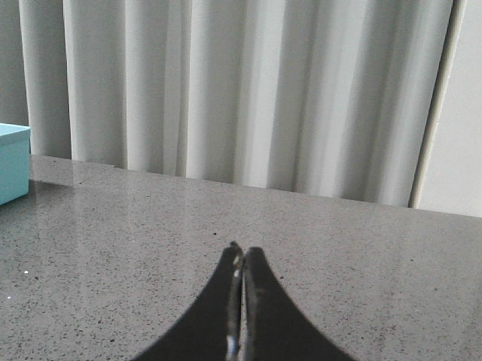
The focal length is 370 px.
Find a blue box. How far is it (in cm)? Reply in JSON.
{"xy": [13, 135], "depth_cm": 53.4}
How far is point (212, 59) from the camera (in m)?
0.66
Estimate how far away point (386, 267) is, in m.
0.45
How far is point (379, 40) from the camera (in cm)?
61.4
